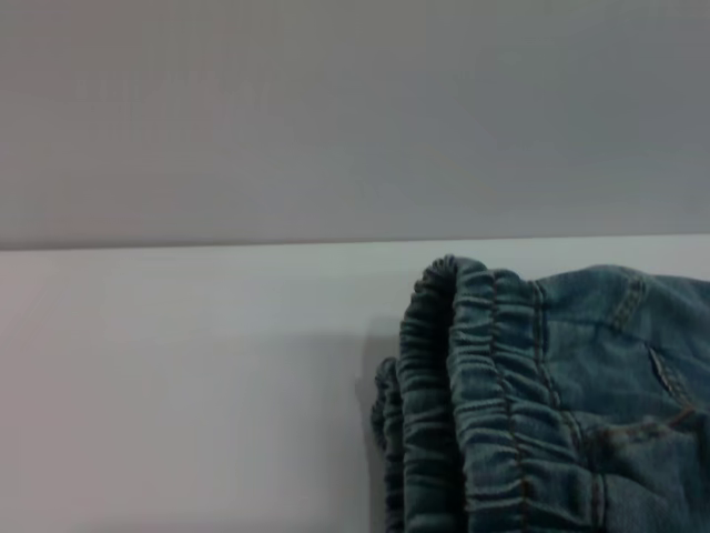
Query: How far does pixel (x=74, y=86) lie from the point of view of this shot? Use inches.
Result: 12.3 inches
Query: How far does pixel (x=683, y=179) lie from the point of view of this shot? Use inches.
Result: 16.1 inches
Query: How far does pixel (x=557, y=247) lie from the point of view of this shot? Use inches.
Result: 16.4 inches
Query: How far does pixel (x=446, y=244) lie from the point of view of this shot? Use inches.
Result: 16.3 inches
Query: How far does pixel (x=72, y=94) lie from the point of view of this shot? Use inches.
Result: 12.4 inches
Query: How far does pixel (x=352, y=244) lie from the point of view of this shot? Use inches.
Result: 15.8 inches
